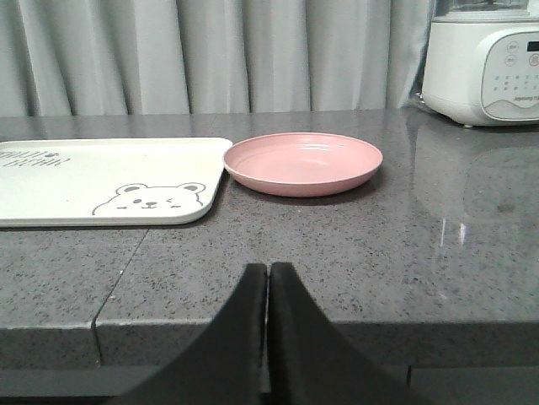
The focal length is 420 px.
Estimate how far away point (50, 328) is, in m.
0.29
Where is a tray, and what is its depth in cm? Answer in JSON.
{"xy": [160, 180], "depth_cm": 51.6}
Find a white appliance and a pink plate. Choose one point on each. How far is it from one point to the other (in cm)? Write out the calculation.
White appliance: pixel (482, 67), depth ≈ 63.1 cm
Pink plate: pixel (290, 164), depth ≈ 55.3 cm
Gap across the image ≈ 32.6 cm
Depth gap = 63.1 - 55.3 = 7.8 cm
Distance = √(gap across the image² + depth gap²) = √(32.6² + 7.8²) = 33.5 cm
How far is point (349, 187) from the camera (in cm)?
45.7
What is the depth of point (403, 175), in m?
0.52
